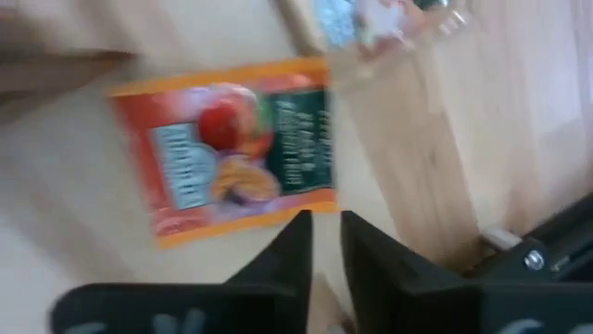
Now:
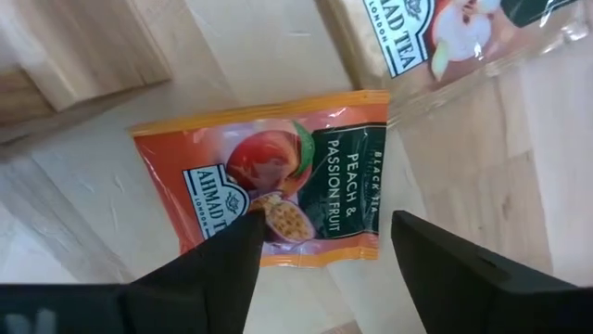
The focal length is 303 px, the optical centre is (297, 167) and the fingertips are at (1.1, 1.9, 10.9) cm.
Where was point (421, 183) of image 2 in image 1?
[364, 140]
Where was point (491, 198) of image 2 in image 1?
[420, 150]
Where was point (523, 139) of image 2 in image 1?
[439, 102]
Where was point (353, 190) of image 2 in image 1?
[309, 148]
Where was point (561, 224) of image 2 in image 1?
[475, 170]
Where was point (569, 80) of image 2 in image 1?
[466, 53]
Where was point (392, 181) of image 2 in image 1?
[341, 139]
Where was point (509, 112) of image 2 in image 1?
[426, 80]
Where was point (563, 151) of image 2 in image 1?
[469, 111]
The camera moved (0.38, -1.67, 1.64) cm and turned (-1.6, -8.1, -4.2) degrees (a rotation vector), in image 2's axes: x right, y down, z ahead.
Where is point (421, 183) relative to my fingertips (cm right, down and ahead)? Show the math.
In image 1: (364, 140)
Lens distortion: small
With the camera's turn undone = (364, 140) rotated by (1.6, 8.1, 4.2) degrees = (413, 137)
Parallax in y = 137 - 183 = -46 px
Pixels from centre = 137 - 167 = -30 px
Depth = (focal length * move down - pixels from centre * move ahead) / parallax = (303 * (-1.67) - (-30) * 1.64) / (-46) = (-506.01 - (-49.2)) / (-46) = -456.81 / (-46) = 9.9 cm
Right of the camera = (x - centre x) * depth / focal length = (421 - 297) * 9.9 / 303 = 4.1 cm
Down from the camera = (y - centre y) * depth / focal length = (183 - 167) * 9.9 / 303 = 0.5 cm
Offset = (right, down, depth) - fingertips = (4.1, 0.5, 9.9) - (1.1, 1.9, 10.9) = (3.0, -1.4, -1.0) cm
Between the fingers? maybe
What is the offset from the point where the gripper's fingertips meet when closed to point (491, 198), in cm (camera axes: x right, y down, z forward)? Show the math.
In image 1: (420, 150)
Lens distortion: small
With the camera's turn undone = (420, 150) rotated by (1.6, 8.1, 4.2) degrees = (475, 151)
Parallax in y = 151 - 198 = -47 px
Pixels from centre = 151 - 167 = -16 px
Depth = (focal length * move down - pixels from centre * move ahead) / parallax = (303 * (-1.67) - (-16) * 1.64) / (-47) = (-506.01 - (-26.24)) / (-47) = -479.77 / (-47) = 10.2 cm
Right of the camera = (x - centre x) * depth / focal length = (491 - 297) * 10.2 / 303 = 6.5 cm
Down from the camera = (y - centre y) * depth / focal length = (198 - 167) * 10.2 / 303 = 1.0 cm
Offset = (right, down, depth) - fingertips = (6.5, 1.0, 10.2) - (1.1, 1.9, 10.9) = (5.4, -0.9, -0.7) cm
Between the fingers? no
